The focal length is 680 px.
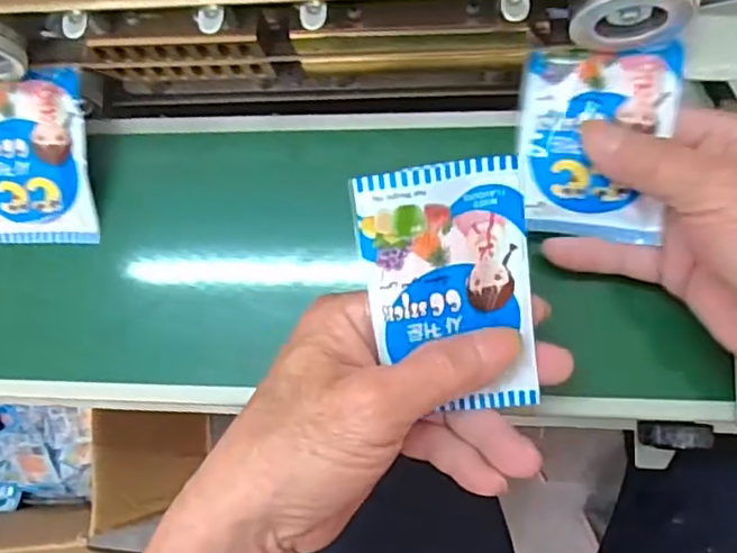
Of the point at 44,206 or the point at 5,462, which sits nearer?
the point at 44,206

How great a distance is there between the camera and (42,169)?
346 mm

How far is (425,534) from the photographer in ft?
1.544

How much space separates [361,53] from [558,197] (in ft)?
0.383

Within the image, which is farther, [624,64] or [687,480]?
[687,480]

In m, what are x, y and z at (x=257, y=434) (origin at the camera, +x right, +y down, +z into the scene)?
(-0.040, 0.057, 0.244)

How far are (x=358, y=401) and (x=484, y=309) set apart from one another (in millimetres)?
67

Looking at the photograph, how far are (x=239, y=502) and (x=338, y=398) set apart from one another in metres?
0.051

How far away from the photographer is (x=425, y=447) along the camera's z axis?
0.289m

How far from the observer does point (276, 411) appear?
24.6 centimetres

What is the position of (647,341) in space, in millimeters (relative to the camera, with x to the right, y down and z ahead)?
(161, 37, 395)

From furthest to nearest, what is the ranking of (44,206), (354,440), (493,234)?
(44,206) > (493,234) > (354,440)

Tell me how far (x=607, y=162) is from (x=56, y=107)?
0.870 ft

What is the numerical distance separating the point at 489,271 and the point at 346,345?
6.4 centimetres

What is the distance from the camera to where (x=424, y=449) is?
28.9 centimetres

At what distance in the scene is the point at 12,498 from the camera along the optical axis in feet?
3.197

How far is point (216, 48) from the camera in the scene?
0.318 meters

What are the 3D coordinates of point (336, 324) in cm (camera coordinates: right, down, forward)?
(-1.3, 1.9, 26.5)

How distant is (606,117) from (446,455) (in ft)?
0.536

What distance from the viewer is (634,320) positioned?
15.62 inches

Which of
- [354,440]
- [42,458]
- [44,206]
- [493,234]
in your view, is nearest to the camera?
[354,440]

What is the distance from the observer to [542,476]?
0.970 meters

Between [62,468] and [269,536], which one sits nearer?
[269,536]
